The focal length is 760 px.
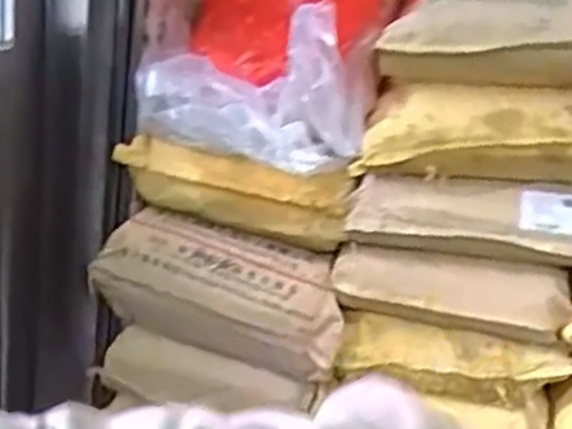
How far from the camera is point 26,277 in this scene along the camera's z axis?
57.72 inches

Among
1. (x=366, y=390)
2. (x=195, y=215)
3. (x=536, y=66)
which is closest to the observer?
(x=366, y=390)

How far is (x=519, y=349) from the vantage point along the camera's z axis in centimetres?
128.2

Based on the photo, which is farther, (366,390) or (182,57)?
(182,57)

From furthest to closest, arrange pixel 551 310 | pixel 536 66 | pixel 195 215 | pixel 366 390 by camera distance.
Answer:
1. pixel 195 215
2. pixel 551 310
3. pixel 536 66
4. pixel 366 390

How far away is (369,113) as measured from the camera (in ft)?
4.286

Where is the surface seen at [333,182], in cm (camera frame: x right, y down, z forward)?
(8.0, -5.3, 127.3)

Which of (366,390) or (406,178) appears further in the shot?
(406,178)

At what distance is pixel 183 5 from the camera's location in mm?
1476

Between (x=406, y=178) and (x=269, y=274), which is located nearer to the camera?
(x=406, y=178)

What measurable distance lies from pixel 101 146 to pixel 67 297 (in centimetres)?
31.3

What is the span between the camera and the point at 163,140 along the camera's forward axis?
137.6cm

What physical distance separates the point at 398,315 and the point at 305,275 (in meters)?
0.176

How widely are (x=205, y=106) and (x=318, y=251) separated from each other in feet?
1.046

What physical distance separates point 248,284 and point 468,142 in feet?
1.501

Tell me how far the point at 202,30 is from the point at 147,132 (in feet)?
0.793

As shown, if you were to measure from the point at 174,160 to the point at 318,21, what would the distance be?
36.3 cm

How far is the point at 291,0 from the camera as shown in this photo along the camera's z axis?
1.283 m

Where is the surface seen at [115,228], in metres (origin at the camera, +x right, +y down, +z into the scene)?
(-0.318, 0.025, 1.414)

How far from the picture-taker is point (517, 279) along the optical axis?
127.1 centimetres

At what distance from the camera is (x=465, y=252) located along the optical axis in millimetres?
1269

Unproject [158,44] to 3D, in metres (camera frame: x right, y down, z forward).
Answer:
(-0.242, -0.322, 1.437)

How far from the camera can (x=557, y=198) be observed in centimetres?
121.9
